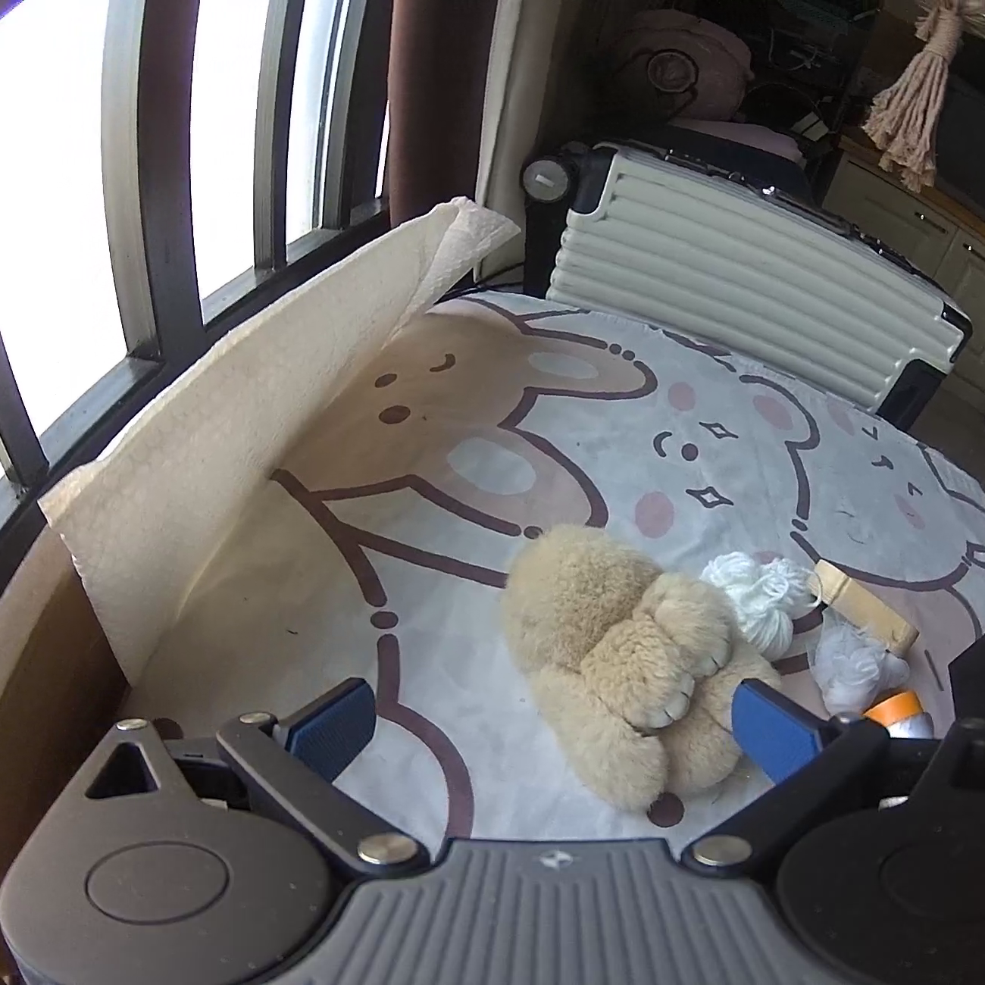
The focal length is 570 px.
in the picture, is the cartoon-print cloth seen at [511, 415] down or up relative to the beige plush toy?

Up.

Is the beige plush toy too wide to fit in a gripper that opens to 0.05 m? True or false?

True.

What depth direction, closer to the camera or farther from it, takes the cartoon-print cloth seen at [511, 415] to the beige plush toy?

Closer.

